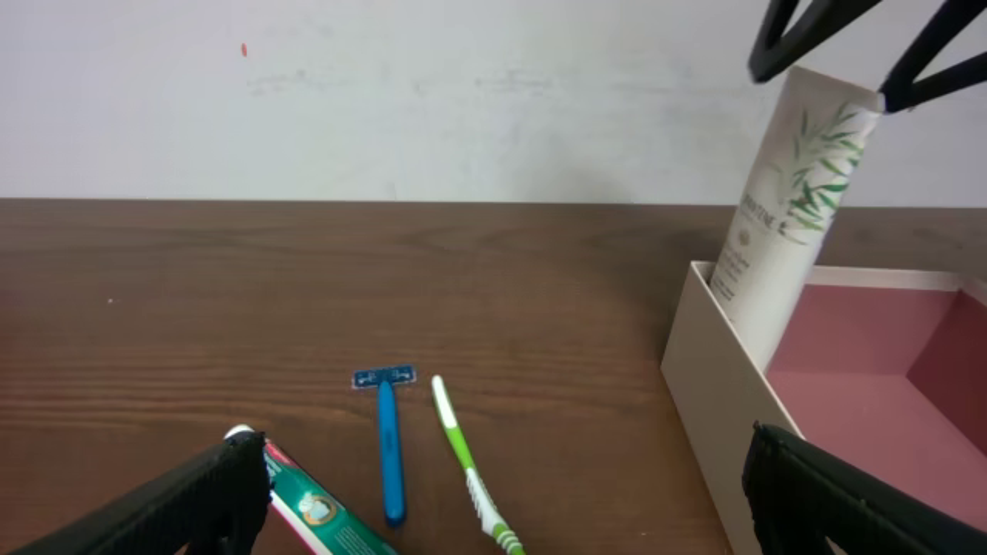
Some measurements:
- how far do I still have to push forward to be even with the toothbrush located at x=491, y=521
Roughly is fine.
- 10cm
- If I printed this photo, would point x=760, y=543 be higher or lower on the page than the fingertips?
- lower
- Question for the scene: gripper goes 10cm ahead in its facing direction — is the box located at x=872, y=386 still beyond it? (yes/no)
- yes
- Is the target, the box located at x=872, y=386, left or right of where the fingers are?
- right
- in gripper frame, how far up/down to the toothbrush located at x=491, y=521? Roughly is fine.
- down 15cm
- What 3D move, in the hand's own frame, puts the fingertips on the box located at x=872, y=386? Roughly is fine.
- right 27cm, down 16cm, forward 22cm
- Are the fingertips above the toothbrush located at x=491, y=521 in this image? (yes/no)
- yes
